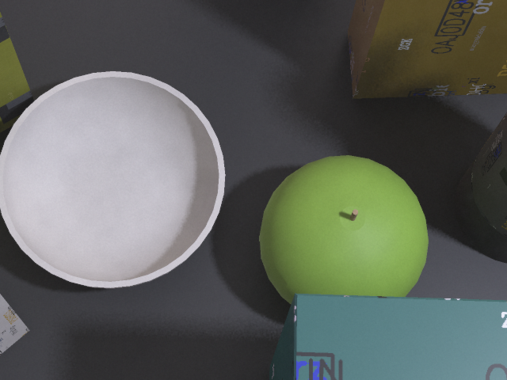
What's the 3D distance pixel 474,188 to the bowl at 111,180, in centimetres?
approximately 18.3 centimeters
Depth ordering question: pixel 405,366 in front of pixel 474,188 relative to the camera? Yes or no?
yes
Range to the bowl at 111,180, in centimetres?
approximately 59.7 centimeters
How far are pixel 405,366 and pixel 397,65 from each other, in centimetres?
approximately 21.5 centimeters
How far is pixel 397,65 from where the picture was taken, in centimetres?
approximately 57.9 centimeters
